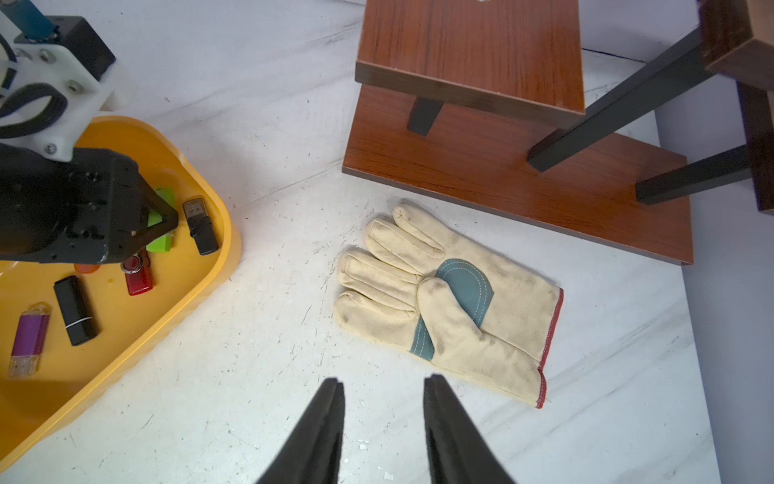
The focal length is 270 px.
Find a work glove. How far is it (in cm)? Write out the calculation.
Location: (471, 318)
Edges: (344, 254), (550, 337)
Size in the image = √((550 − 344)² + (337 − 254)²) = 222 px
Physical size ≈ 24.6 cm
Distance from the camera = focal length × physical size / size in the image = 270 × 24.6 / 222 = 29.9 cm
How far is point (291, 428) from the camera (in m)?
0.256
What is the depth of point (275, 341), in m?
0.269
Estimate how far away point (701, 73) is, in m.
0.187
